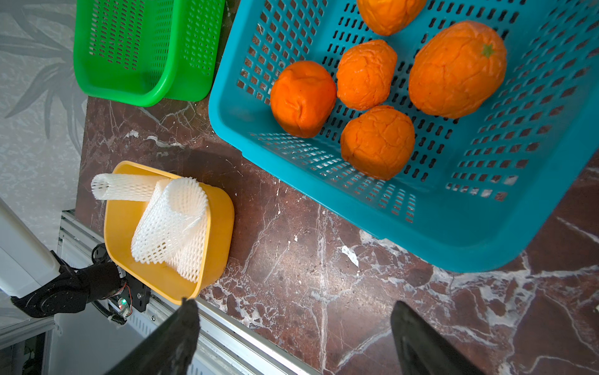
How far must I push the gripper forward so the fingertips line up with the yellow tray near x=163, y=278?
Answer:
17.0 cm
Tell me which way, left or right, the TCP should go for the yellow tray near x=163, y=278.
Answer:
left
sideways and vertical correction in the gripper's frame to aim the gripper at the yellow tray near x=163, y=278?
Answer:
left: 20.3 cm, down: 17.4 cm
